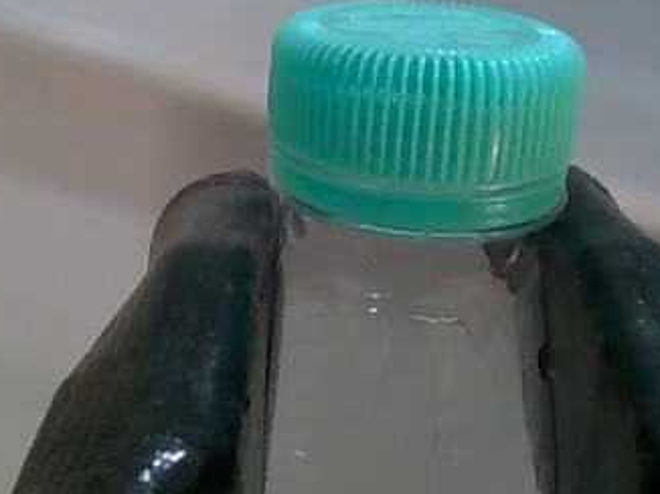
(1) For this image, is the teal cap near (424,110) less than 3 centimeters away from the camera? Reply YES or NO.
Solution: NO
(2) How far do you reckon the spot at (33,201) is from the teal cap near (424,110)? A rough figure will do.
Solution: ~26 centimeters
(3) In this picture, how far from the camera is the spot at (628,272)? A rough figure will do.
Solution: ~7 centimeters
